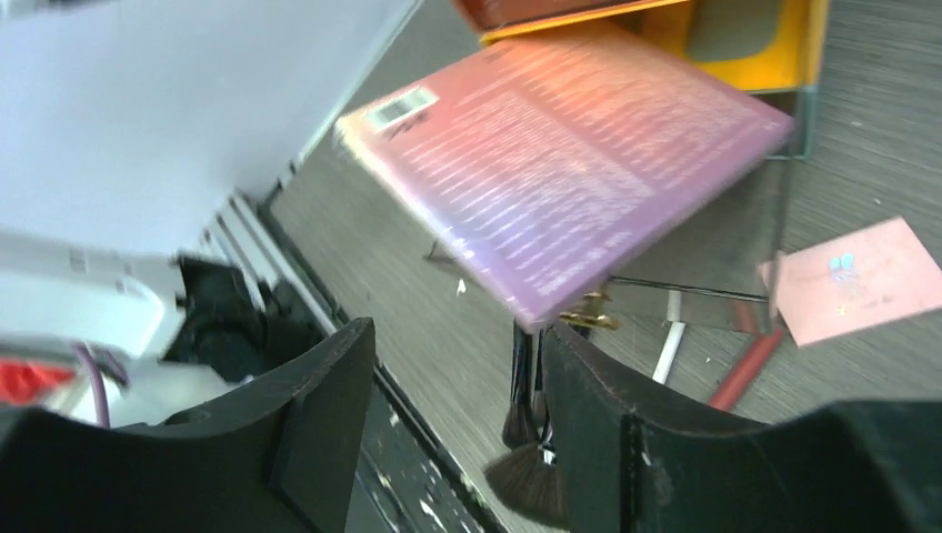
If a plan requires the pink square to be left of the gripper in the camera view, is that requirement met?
no

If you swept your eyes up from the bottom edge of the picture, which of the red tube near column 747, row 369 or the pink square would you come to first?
the red tube

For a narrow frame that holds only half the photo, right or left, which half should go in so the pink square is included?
right

